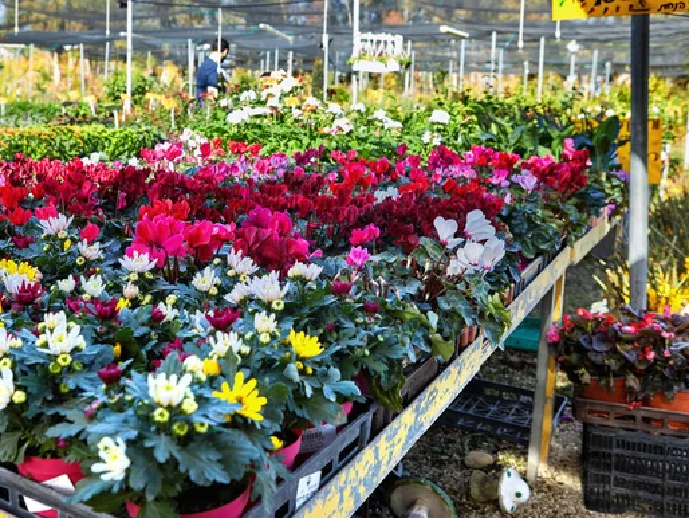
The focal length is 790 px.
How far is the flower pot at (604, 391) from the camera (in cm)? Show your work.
Edges: (575, 391), (626, 391)
Real size ≈ 17.9 cm
Size in the image = 626 − 575 = 51 px
Distance = focal length × real size ÷ size in the image = 790 × 17.9 ÷ 51 = 277.3 cm
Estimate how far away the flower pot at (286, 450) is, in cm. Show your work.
Edges: (302, 431), (279, 459)
Real size ≈ 4.8 cm
Size in the image = √((302 − 279)² + (459 − 431)²) = 36 px
Distance = focal length × real size ÷ size in the image = 790 × 4.8 ÷ 36 = 105.3 cm
